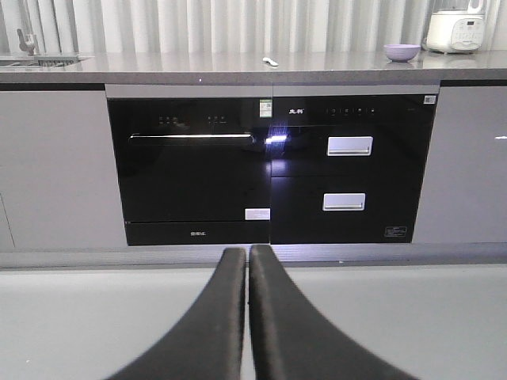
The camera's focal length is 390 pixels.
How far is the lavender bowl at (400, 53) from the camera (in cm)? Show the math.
Actual span ≈ 11.4 cm
Endpoints: (385, 53), (417, 53)
Apparent span = 417 − 385 = 32 px
Distance from the camera = focal length × actual span ÷ apparent span = 390 × 11.4 ÷ 32 = 138.9 cm
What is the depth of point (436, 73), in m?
1.348
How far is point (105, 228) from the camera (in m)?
1.565
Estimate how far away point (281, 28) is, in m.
1.918
